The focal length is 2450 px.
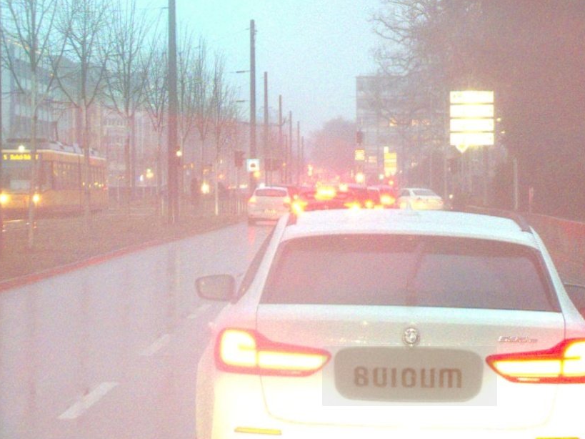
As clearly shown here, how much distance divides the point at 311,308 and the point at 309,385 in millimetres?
302

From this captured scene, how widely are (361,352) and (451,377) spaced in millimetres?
368

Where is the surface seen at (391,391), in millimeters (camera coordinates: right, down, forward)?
(391, 678, 9715)

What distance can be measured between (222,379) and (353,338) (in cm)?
69

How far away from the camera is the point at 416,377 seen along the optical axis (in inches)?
381

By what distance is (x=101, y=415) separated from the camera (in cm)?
962

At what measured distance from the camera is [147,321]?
32.2 feet

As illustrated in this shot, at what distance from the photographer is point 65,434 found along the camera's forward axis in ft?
31.8

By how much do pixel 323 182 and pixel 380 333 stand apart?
644 millimetres

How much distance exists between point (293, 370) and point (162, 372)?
526mm

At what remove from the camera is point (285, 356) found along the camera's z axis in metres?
9.67

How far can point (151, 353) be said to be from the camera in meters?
9.69

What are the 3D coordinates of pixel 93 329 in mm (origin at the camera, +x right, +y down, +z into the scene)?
(-801, 441, 9907)

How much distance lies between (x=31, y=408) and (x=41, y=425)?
0.60 feet

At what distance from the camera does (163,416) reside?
32.2ft

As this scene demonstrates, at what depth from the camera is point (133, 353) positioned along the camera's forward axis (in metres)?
9.73

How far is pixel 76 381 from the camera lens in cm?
973

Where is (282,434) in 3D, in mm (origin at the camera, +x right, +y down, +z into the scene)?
(-39, 846, 9709)
